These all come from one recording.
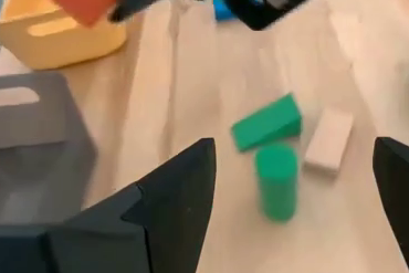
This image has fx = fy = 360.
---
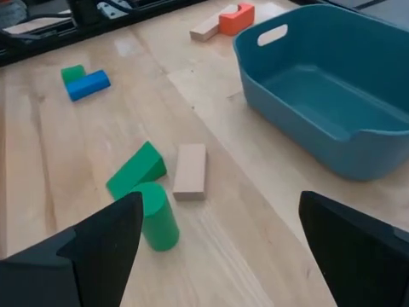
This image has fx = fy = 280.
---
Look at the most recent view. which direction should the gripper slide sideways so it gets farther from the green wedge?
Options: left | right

right

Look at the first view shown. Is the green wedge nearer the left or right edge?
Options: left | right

right

